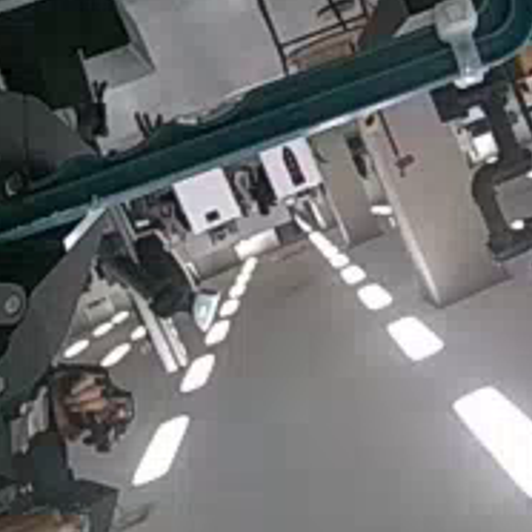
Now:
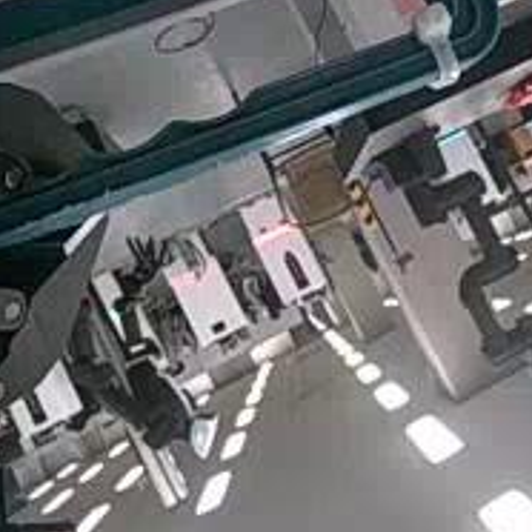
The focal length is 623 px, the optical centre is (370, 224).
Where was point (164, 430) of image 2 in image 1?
[170, 301]
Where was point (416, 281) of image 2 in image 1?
[411, 188]
